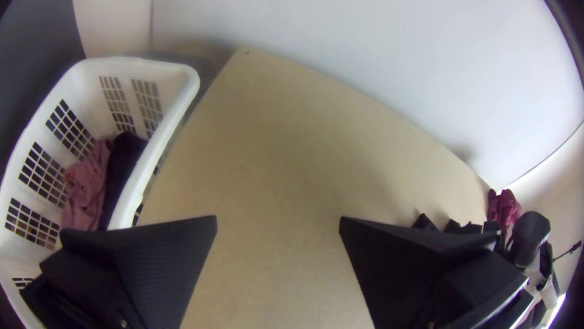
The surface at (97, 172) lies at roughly 372mm from the camera.
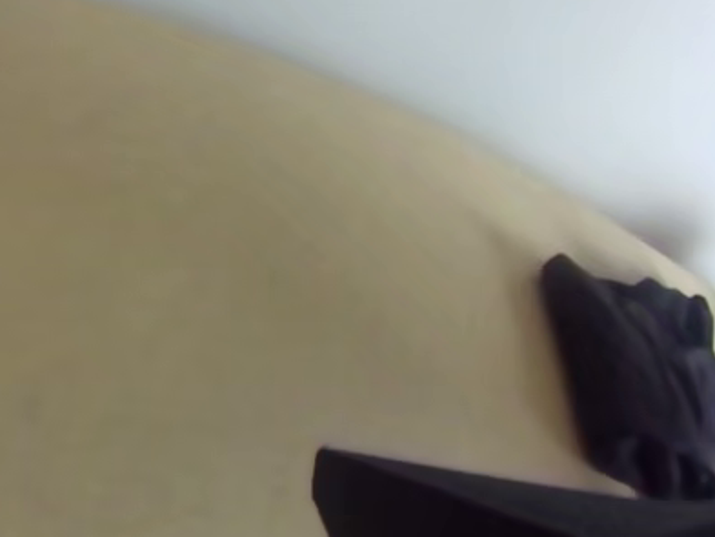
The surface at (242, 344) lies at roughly 316mm from the camera.
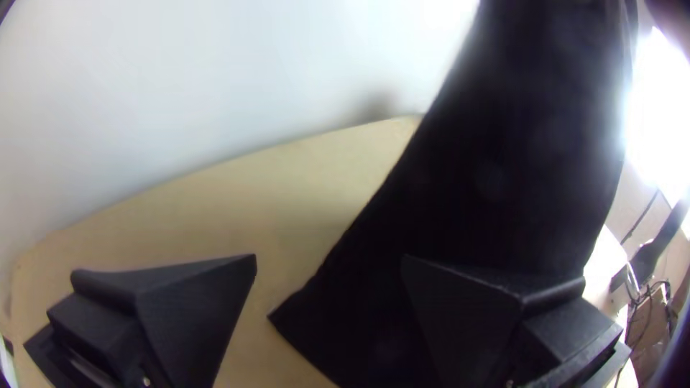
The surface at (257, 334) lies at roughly 192mm from the camera.
